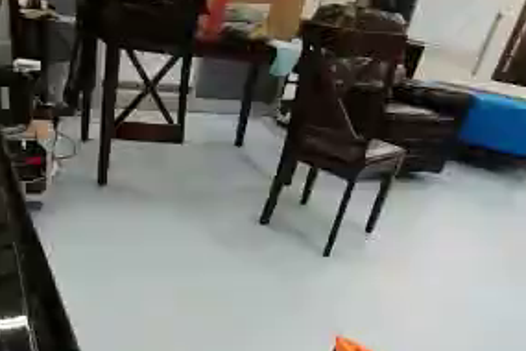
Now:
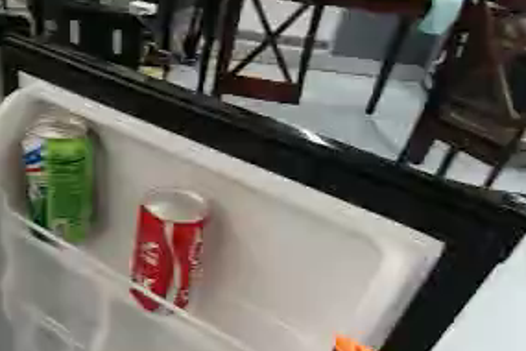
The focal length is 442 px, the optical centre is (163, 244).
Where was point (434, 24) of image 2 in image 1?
[279, 68]
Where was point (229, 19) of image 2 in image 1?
[109, 72]
